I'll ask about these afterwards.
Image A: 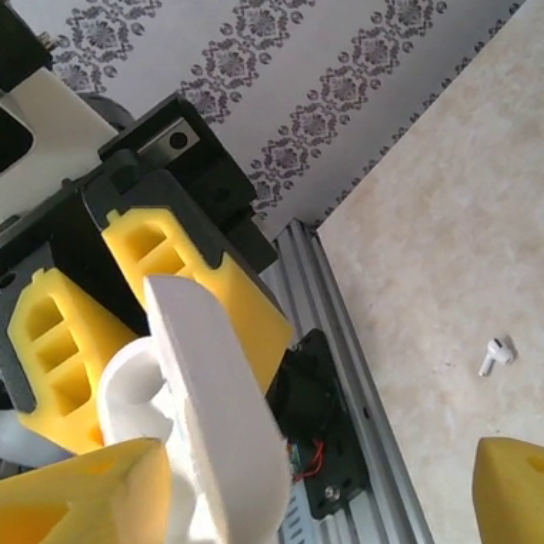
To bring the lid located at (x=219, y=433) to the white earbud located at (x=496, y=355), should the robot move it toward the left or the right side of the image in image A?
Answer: right
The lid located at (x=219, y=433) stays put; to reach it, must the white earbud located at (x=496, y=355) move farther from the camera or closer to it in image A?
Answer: closer
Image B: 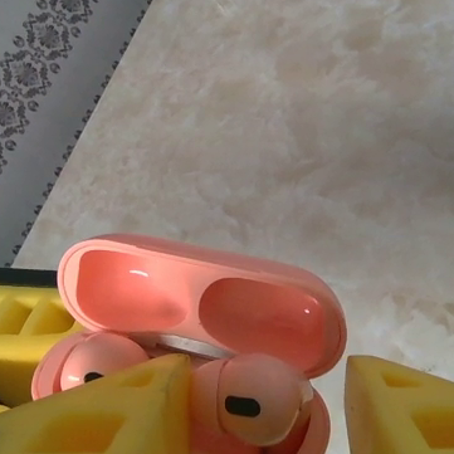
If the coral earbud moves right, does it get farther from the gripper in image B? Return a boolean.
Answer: false
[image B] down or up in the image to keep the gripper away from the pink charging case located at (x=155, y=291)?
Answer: down
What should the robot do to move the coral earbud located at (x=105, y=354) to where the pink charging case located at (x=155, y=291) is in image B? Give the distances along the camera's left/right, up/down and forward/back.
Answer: 0.8 cm right, 1.1 cm up and 0.7 cm forward
